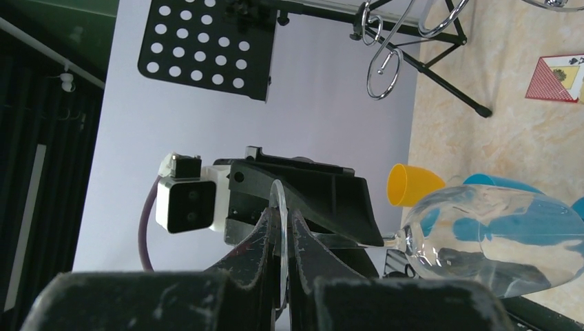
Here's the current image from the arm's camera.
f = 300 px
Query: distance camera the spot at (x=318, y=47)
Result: Approximately 36.9 inches.
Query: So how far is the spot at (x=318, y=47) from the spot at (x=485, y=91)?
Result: ~19.9 inches
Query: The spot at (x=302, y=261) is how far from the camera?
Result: Roughly 3.0 inches from the viewpoint.
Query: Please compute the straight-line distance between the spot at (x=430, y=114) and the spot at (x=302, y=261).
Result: approx 32.8 inches
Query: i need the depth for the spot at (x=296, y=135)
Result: Around 36.3 inches.
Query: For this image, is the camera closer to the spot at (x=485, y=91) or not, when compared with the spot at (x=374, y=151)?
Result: yes
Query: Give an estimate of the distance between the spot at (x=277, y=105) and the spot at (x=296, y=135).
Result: I get 4.3 inches.
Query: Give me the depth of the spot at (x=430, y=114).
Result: I'd say 31.6 inches.
